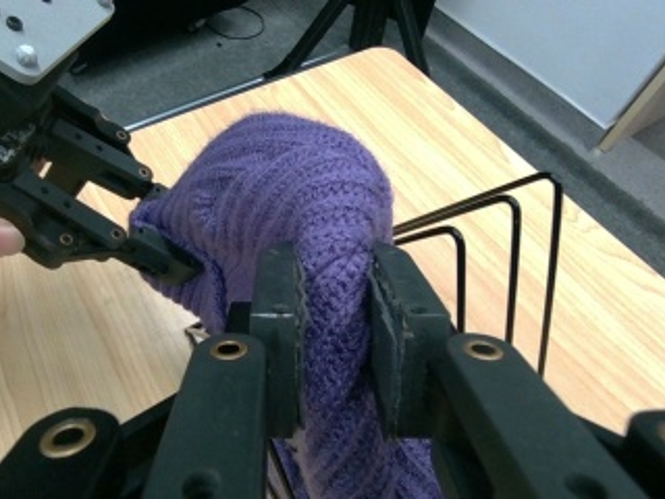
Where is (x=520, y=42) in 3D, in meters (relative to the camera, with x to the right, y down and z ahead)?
(0.560, -0.621, 1.401)

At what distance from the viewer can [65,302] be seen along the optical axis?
325mm

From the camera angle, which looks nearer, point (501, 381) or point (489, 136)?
point (501, 381)

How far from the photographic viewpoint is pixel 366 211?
113mm

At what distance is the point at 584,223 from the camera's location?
42.5cm

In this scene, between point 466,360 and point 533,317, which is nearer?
point 466,360

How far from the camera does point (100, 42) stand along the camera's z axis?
1.373 m

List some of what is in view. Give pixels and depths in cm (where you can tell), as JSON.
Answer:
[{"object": "rack", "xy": [510, 258]}, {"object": "hat", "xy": [310, 196], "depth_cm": 11.8}]

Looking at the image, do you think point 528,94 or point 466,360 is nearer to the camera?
point 466,360

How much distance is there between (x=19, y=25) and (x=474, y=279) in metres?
0.339

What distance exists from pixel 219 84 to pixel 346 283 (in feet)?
4.828

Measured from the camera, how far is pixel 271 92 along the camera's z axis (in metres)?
0.479

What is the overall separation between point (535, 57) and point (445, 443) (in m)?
1.558

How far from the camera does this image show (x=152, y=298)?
33.6cm

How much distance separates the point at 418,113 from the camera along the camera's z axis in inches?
19.01

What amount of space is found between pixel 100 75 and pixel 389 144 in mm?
1306

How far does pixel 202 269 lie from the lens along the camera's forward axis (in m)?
0.214

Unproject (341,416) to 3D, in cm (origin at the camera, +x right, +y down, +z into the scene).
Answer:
(0.2, 3.3, 8.9)
